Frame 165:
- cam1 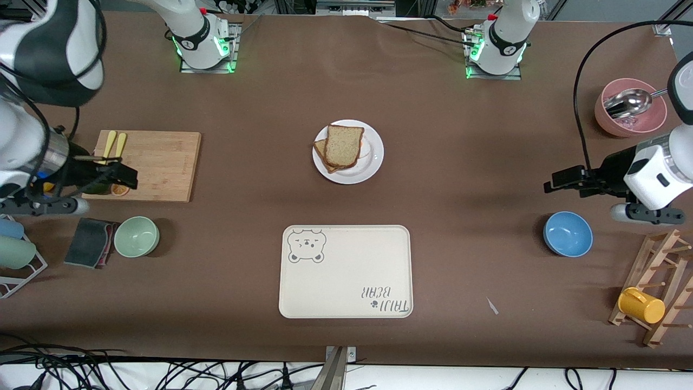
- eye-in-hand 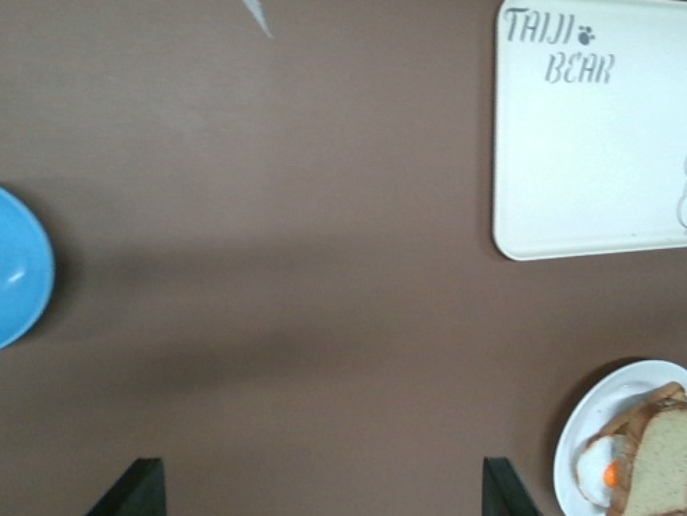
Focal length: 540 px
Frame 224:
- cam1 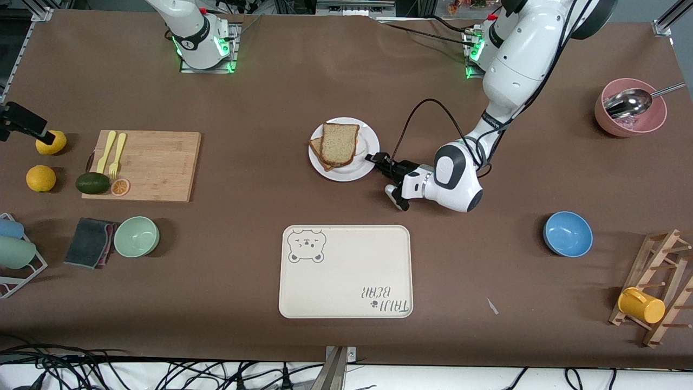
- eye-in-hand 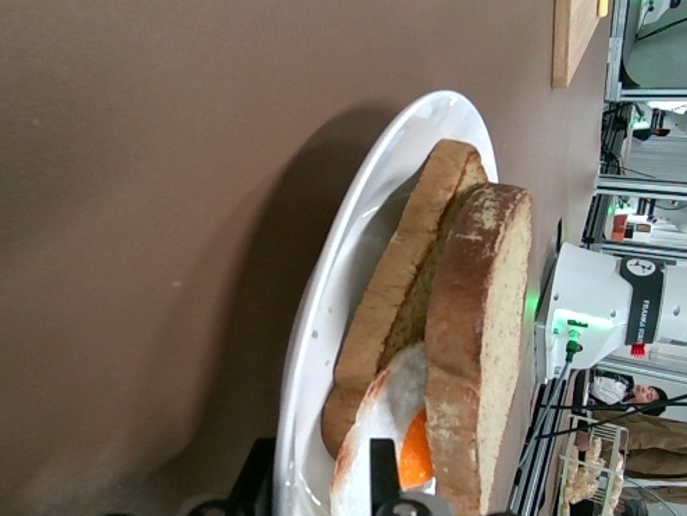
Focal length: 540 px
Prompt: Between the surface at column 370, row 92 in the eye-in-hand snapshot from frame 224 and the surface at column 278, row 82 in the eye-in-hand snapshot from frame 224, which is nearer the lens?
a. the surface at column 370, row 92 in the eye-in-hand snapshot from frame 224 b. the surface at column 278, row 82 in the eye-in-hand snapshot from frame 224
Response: b

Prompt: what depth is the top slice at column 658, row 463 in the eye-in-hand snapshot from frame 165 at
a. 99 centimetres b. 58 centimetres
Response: b

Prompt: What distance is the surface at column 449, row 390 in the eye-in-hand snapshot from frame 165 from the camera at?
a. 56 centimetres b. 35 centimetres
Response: a

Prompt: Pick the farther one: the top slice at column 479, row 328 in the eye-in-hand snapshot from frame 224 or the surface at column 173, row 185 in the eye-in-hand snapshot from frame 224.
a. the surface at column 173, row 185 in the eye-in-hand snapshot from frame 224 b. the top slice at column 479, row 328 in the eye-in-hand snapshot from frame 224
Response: b

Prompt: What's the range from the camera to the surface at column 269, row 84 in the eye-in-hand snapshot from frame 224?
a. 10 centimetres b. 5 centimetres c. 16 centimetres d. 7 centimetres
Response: c

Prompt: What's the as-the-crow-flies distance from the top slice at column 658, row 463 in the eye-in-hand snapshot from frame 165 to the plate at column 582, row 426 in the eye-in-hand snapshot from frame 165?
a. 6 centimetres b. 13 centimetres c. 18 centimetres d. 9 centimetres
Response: d

